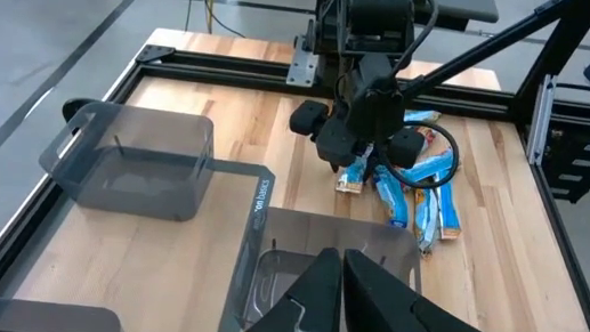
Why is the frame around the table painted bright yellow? The frame around the table is actually black, not yellow.
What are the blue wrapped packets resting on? They are lying on the wooden tabletop.
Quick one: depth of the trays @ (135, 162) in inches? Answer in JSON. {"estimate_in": 22.5}
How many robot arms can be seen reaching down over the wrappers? Just one.
